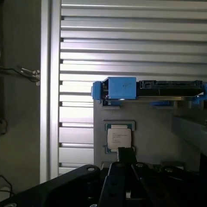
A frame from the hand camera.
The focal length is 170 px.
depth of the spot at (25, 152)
116.5 cm
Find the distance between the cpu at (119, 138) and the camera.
29.8 cm
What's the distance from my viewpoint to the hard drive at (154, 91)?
16.0 cm
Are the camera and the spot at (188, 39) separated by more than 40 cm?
no
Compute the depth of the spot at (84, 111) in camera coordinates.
32.1 cm
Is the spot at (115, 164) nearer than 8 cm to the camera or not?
no
